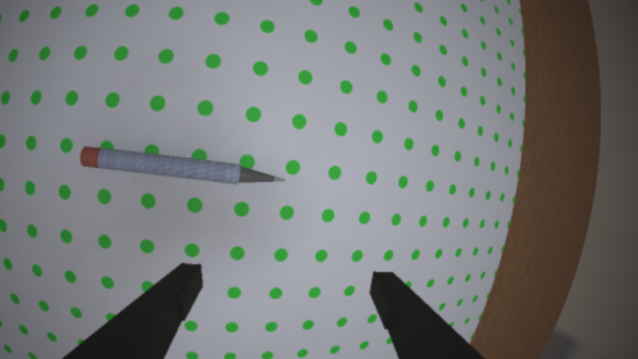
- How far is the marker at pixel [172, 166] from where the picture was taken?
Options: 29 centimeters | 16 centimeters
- 16 centimeters
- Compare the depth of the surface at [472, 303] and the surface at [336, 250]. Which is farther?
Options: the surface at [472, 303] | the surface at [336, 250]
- the surface at [472, 303]
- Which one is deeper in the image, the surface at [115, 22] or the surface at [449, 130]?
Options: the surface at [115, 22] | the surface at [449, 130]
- the surface at [449, 130]
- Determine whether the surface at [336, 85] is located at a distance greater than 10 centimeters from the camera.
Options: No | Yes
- Yes
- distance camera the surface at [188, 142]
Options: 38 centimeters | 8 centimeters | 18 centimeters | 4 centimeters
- 18 centimeters
